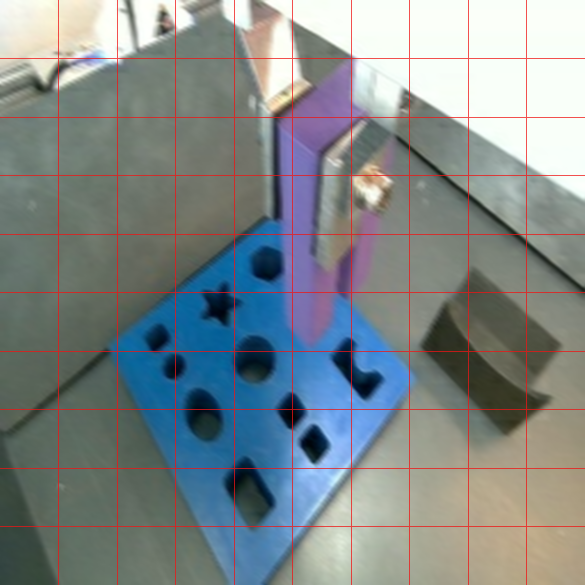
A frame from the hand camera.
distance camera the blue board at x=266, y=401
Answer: Approximately 355 millimetres.
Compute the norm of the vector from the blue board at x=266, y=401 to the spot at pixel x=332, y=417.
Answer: That's roughly 66 millimetres.
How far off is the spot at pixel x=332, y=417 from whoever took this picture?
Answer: 351 millimetres, roughly.
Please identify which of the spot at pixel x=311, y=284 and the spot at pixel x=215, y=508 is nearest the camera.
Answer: The spot at pixel x=311, y=284 is closest.
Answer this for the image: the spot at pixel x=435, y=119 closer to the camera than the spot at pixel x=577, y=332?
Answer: no
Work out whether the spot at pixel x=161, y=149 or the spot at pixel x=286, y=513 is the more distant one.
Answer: The spot at pixel x=161, y=149 is more distant.
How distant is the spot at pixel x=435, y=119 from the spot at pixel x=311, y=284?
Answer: They're about 532 millimetres apart.
